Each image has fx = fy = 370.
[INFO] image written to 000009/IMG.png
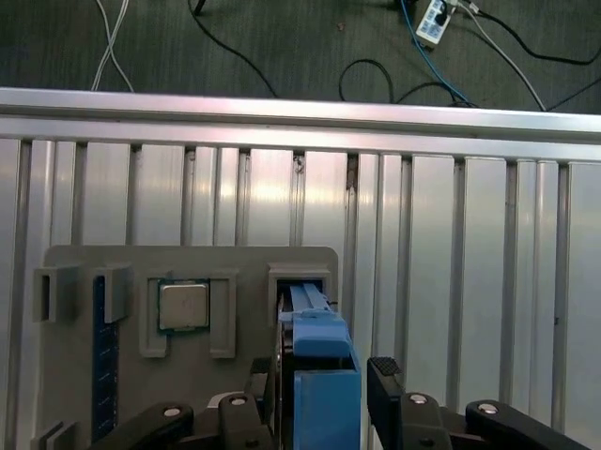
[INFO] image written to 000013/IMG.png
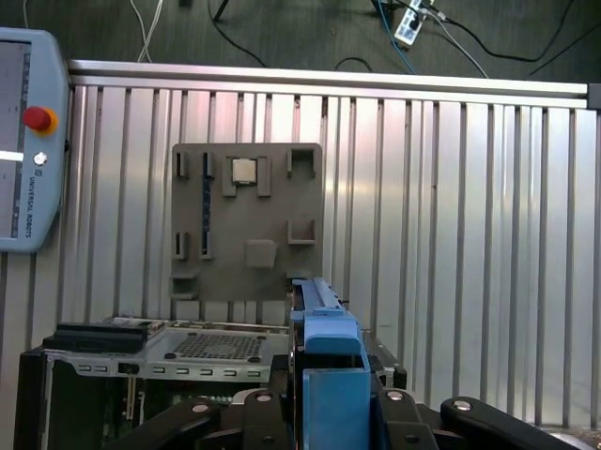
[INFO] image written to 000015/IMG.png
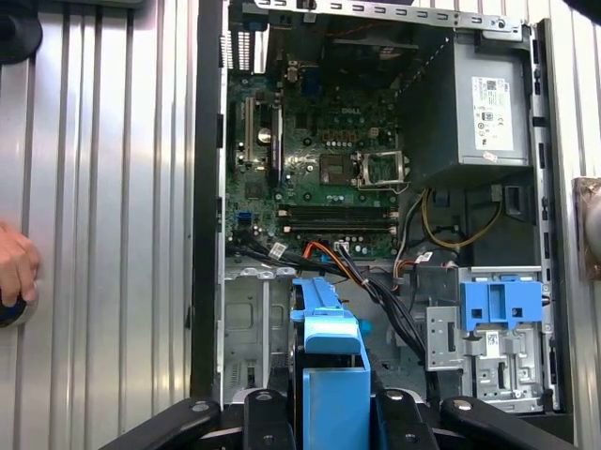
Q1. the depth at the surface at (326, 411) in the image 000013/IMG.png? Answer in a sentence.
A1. In camera coordinates, the surface at (326, 411) in the image 000013/IMG.png has a depth of 11 centimetres.

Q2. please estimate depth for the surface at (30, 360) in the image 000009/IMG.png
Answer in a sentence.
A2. Measured from the camera, the surface at (30, 360) in the image 000009/IMG.png is 27 centimetres away.

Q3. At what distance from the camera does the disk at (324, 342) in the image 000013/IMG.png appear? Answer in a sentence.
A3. From the look of it, the disk at (324, 342) in the image 000013/IMG.png is 12 centimetres from the camera.

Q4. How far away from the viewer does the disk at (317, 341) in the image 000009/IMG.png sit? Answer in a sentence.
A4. The depth of the disk at (317, 341) in the image 000009/IMG.png is 13 centimetres.

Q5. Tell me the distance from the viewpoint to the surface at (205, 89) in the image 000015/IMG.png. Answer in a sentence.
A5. The surface at (205, 89) in the image 000015/IMG.png appears at a camera distance of 33 centimetres.

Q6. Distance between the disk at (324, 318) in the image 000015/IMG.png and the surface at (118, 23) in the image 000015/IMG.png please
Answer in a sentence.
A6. The estimated distance from the surface at (118, 23) in the image 000015/IMG.png to the disk at (324, 318) in the image 000015/IMG.png is 55 centimetres.

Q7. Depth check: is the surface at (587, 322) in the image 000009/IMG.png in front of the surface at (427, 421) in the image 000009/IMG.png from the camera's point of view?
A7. nope

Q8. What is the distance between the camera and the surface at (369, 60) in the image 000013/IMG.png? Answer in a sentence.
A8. Relative to the camera, the surface at (369, 60) in the image 000013/IMG.png sits at a depth of 139 centimetres.

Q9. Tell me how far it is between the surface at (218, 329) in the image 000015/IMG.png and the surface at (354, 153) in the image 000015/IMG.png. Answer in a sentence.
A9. As the crow flies, the surface at (218, 329) in the image 000015/IMG.png to the surface at (354, 153) in the image 000015/IMG.png is 30 centimetres.

